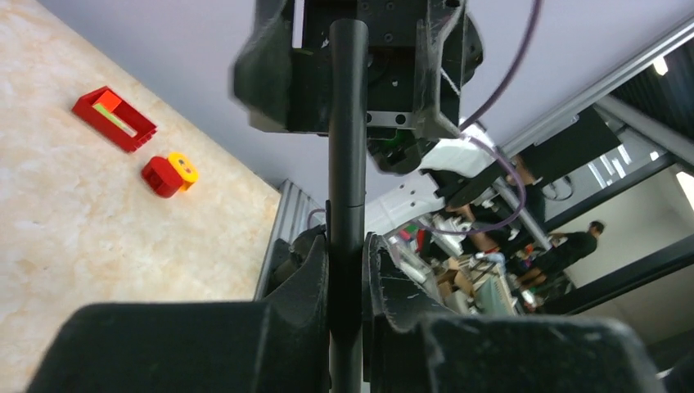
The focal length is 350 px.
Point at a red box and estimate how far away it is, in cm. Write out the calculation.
Location: (128, 141)
Edge pixels: (102, 134), (127, 103)
Size in pixels = √((127 − 102)² + (134 − 103)²) = 40 px
Physical size ≈ 6.7 cm
Distance = focal length × physical size ÷ size in pixels = 350 × 6.7 ÷ 40 = 58.6 cm
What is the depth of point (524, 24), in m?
0.70
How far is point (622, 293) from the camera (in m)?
3.69
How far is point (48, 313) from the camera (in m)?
0.37
